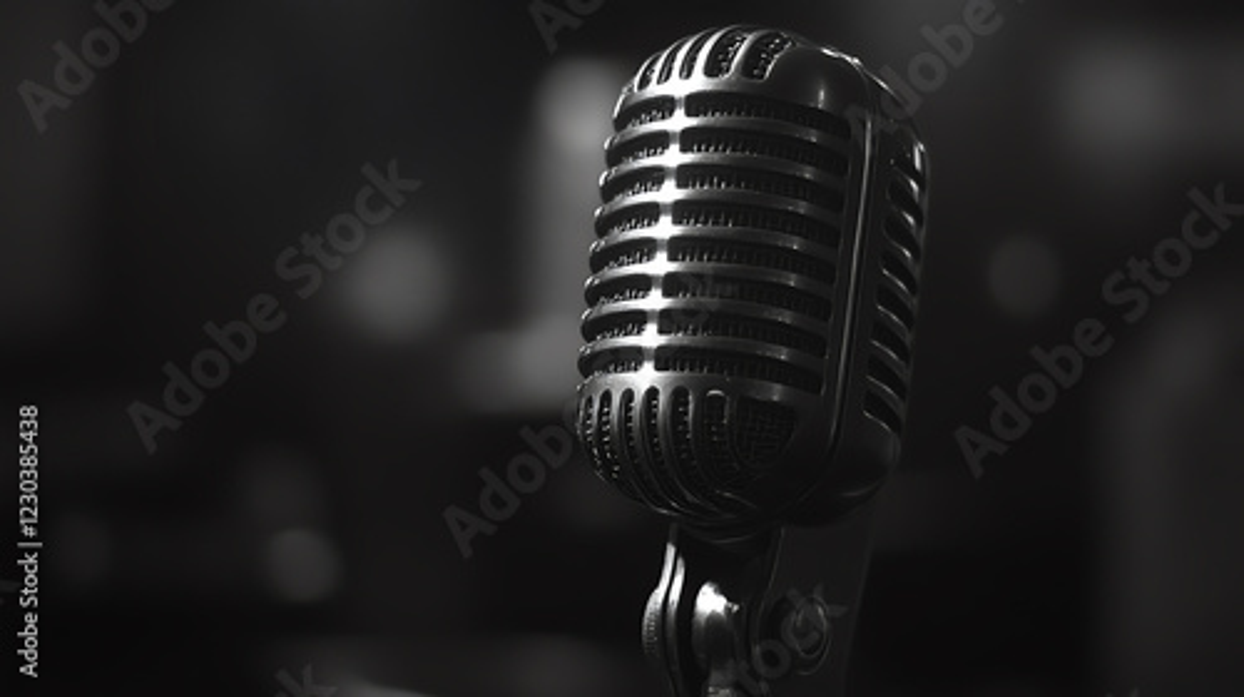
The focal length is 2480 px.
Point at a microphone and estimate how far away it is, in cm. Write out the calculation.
Position in the image: (752, 282)
Edges: (732, 531), (772, 33)
Size in pixels = sqrt((772 - 732)^2 + (531 - 33)^2) = 500 px
Physical size: about 13.0 cm
Distance from the camera = focal length * physical size / size in pixels = 2480 * 13.0 / 500 = 64.5 cm
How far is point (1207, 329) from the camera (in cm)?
86.4
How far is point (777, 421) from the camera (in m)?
0.638
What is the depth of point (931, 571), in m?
0.904
